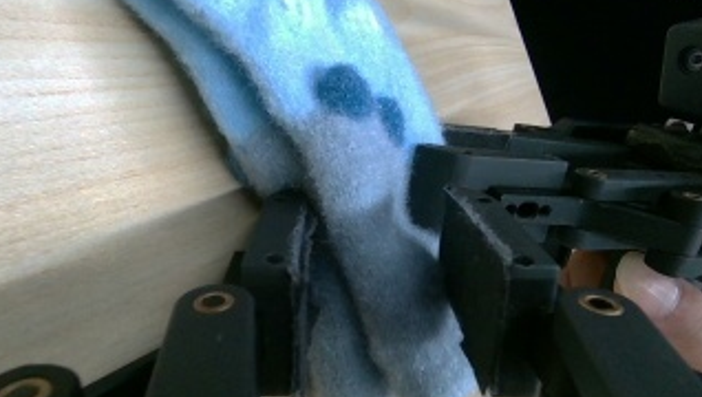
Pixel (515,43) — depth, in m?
0.353 m from the camera.
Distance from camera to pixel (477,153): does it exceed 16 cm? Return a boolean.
false
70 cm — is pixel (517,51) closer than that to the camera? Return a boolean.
true
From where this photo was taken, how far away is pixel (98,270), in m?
Estimated at 0.076 m.
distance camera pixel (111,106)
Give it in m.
Roughly 0.084 m.
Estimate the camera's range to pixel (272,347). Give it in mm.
Somewhere near 70 mm.
